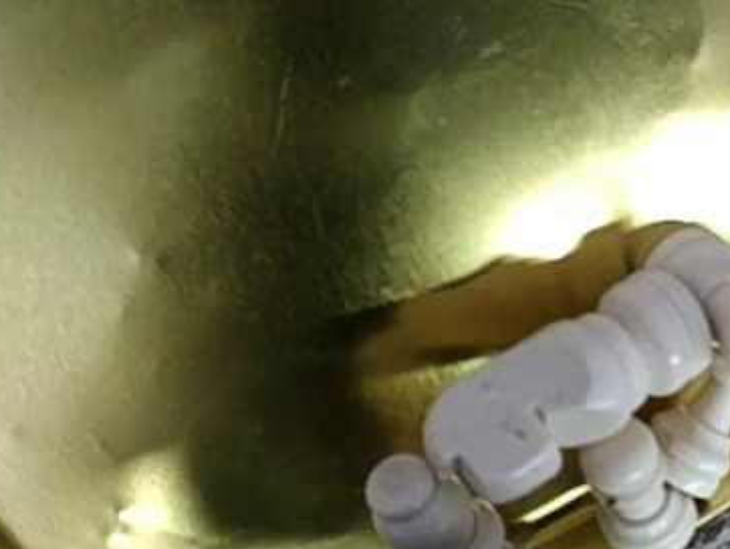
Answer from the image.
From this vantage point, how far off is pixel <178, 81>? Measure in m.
0.079 m
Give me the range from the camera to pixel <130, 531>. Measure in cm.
10.4 cm
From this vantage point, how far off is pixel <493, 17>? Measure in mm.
79 mm
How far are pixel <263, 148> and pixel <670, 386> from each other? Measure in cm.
6.0 cm
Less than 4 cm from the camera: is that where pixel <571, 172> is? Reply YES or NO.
NO
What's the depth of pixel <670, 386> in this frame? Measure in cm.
8.2 cm
